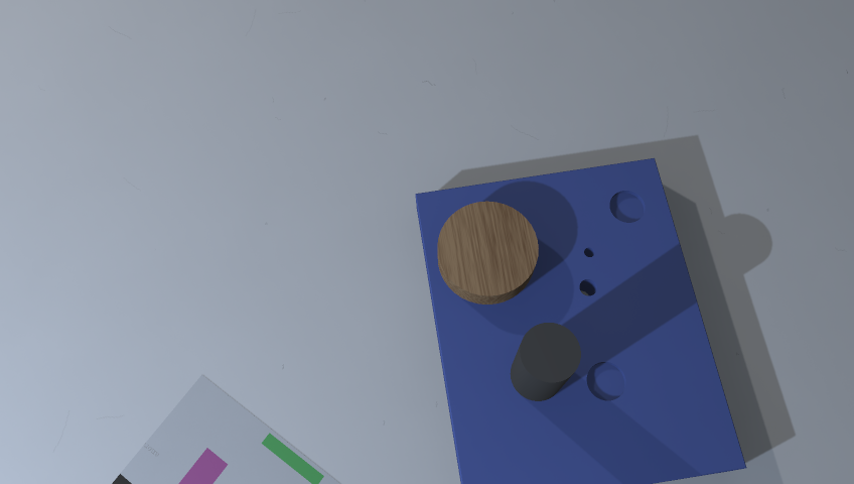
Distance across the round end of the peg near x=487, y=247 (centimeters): 5
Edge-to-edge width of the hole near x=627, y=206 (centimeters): 2
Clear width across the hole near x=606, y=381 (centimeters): 2
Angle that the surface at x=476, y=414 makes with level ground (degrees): 0
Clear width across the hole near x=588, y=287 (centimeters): 1
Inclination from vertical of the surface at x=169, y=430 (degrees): 90
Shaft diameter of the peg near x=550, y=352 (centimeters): 3
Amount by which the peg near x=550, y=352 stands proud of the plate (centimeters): 5
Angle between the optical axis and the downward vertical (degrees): 21
